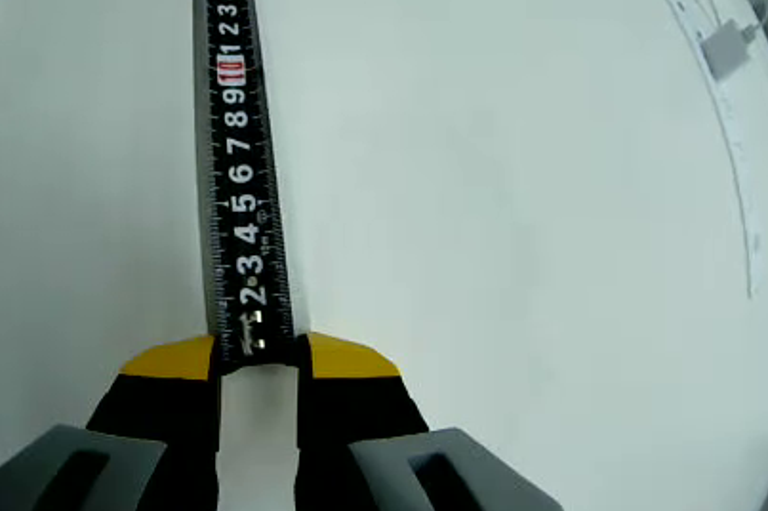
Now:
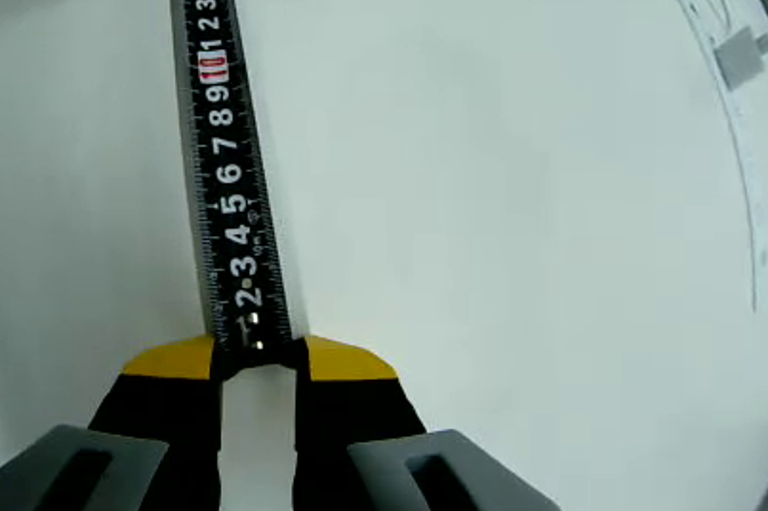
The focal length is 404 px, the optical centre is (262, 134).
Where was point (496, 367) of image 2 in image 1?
[490, 288]
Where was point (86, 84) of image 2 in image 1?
[113, 4]
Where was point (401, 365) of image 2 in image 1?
[393, 271]
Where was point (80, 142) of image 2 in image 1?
[102, 48]
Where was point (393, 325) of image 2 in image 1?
[385, 227]
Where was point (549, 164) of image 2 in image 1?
[533, 101]
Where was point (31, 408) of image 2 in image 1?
[12, 307]
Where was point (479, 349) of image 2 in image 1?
[472, 266]
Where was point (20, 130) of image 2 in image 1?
[46, 40]
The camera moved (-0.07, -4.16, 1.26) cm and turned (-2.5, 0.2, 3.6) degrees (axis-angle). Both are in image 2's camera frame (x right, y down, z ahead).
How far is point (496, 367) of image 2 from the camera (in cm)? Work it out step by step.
In image 1: (490, 288)
Lens distortion: too large to triangulate
Depth ≈ 11.5 cm
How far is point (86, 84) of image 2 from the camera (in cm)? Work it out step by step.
In image 1: (113, 4)
Lens distortion: too large to triangulate
Depth ≈ 15.0 cm
